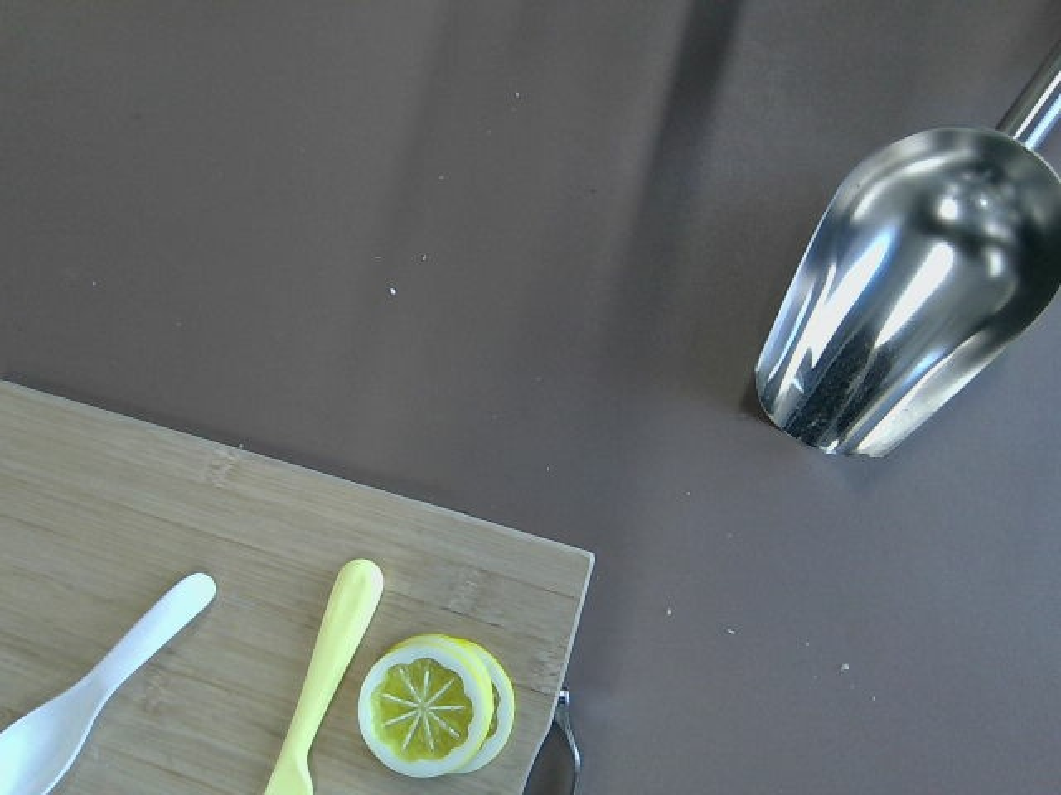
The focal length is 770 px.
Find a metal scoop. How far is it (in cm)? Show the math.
Location: (930, 264)
Opposite edges: (854, 170), (1018, 334)
Size in the image = sqrt((1018 - 854)**2 + (334 - 170)**2) = 232 px
Physical size ~ 9.7 cm
Distance = focal length * physical size / size in the image = 770 * 9.7 / 232 = 32.2 cm
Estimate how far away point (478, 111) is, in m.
0.394
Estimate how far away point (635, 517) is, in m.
0.362
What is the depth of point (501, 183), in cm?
38.9
